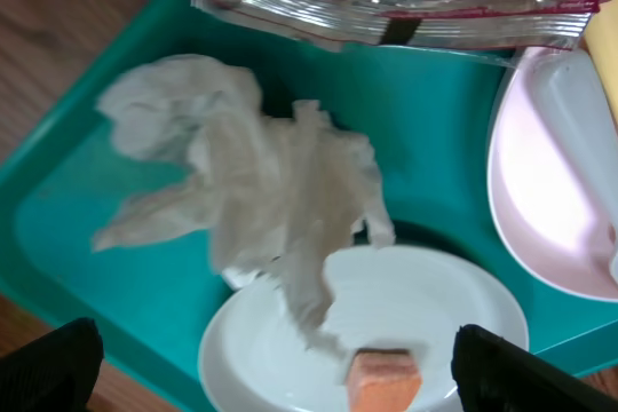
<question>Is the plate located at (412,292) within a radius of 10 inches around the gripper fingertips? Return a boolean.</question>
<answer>True</answer>
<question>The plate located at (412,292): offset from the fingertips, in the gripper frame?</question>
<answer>Right: 3.0 inches, then down: 2.4 inches, then forward: 3.7 inches</answer>
